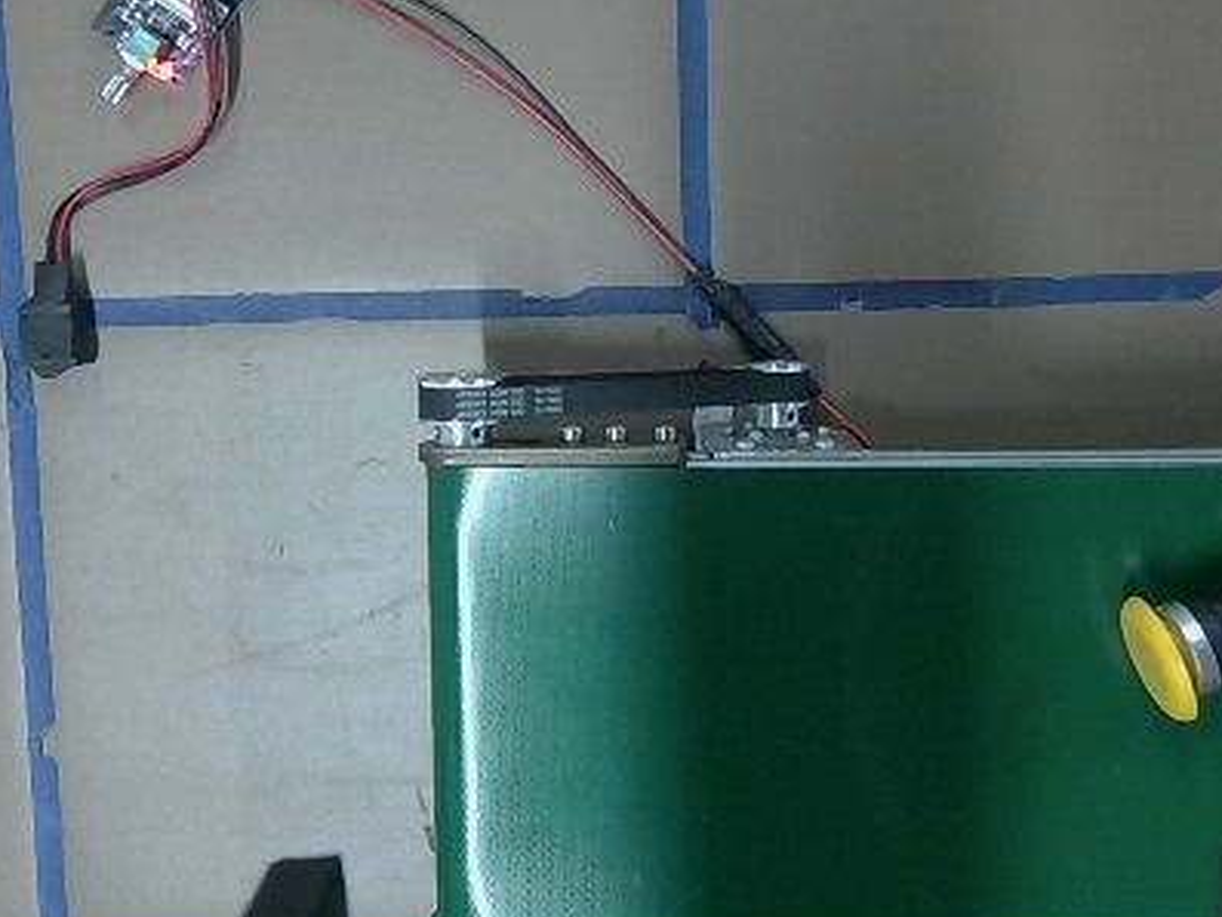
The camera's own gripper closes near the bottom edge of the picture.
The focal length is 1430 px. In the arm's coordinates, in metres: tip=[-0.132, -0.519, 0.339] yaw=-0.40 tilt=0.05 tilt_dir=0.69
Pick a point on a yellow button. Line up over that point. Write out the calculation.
Yellow button: pixel (1155, 647)
Where the gripper would land: (689, 496)
Error right in the image ≈ 0.139 m
Error up in the image ≈ -0.047 m
Image right, in the arm's axes = (cos(yaw), sin(yaw)) = (cos(-0.40), sin(-0.40)) = (0.921, -0.389)
Image up, in the arm's axes = (-sin(yaw), cos(yaw)) = (0.389, 0.921)
Move = error right × image right + error up × image up = 0.139 × (0.921, -0.389) + (-0.047) × (0.389, 0.921) = (0.110, -0.097) m
Target = tip + move = (-0.132, -0.519) + (0.110, -0.097) = (-0.022, -0.616) m
Distance to move = √(0.110² + (-0.097)²) = 0.147 m
Lined up already (within 0.02 m)? 0.147 ≥ 0.02, so no
